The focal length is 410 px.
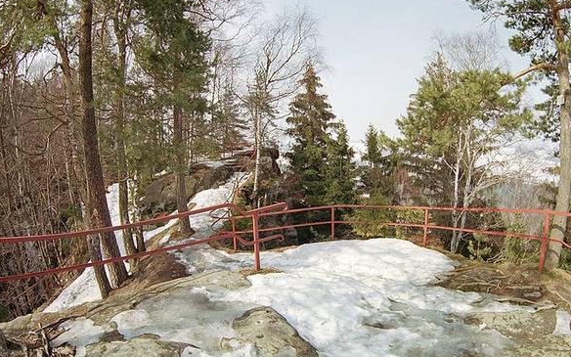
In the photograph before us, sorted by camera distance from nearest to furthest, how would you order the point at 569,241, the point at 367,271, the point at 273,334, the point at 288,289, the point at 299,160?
the point at 273,334, the point at 288,289, the point at 367,271, the point at 569,241, the point at 299,160

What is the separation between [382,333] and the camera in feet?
14.7

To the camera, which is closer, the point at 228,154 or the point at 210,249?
the point at 210,249

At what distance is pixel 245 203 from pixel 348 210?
5772 mm

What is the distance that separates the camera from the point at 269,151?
2252 centimetres

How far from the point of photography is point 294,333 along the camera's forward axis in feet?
14.2

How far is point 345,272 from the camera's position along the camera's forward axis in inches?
259

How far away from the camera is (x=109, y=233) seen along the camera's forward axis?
8843mm

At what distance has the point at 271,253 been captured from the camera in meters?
8.35

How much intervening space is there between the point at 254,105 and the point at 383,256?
511 inches

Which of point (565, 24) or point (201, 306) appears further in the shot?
point (565, 24)

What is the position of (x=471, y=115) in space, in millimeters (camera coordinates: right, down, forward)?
(4330, -1454, 9432)

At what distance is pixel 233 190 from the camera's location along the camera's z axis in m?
19.6

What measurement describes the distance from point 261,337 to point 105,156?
9808 mm

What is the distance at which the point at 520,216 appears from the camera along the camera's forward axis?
16755 mm

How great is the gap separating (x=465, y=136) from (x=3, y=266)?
19575 millimetres

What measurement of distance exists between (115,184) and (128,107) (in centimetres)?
1728

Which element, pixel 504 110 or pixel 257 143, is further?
pixel 257 143

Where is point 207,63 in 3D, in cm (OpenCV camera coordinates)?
(-191, -284, 1023)

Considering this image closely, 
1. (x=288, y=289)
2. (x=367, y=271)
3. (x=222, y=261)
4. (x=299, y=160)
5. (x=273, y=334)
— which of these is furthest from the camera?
(x=299, y=160)

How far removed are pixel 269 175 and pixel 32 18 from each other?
1491 cm

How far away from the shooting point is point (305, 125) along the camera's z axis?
2305cm

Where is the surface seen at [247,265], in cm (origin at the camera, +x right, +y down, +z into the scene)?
(-70, 163, 780)
